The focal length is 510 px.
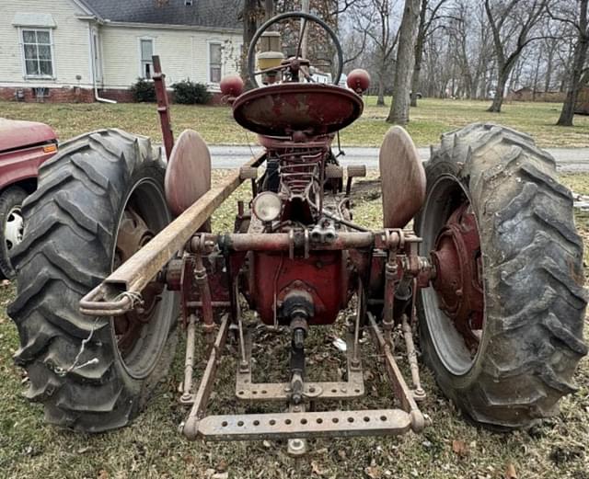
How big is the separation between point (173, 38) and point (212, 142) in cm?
1535

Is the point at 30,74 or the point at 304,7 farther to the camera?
the point at 30,74

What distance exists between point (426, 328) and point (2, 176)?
3.53m

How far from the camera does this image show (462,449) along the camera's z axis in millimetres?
2537

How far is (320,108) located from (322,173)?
0.51 metres

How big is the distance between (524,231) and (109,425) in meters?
2.11

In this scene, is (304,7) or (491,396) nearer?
(491,396)

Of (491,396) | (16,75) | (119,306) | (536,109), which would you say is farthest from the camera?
(536,109)

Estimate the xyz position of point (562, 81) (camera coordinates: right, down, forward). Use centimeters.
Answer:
(2847, -1680, 5441)

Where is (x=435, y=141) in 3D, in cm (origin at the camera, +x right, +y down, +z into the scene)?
(415, -289, 1505)

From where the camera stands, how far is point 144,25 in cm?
2597

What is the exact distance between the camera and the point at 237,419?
6.89ft

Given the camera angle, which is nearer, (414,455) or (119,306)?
(119,306)

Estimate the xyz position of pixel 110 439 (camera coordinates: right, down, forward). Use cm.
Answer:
(-92, 101, 258)

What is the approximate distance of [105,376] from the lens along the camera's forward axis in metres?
2.33

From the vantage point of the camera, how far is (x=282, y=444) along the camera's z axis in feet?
8.57

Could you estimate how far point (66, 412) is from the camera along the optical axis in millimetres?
2312

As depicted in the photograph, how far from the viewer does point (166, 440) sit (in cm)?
261

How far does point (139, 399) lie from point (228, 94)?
7.21 feet

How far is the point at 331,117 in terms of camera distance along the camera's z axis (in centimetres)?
260

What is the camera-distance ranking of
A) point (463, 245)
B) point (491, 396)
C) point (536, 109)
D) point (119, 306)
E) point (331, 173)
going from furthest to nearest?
1. point (536, 109)
2. point (331, 173)
3. point (463, 245)
4. point (491, 396)
5. point (119, 306)

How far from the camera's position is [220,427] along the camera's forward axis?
205cm

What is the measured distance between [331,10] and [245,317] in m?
21.7
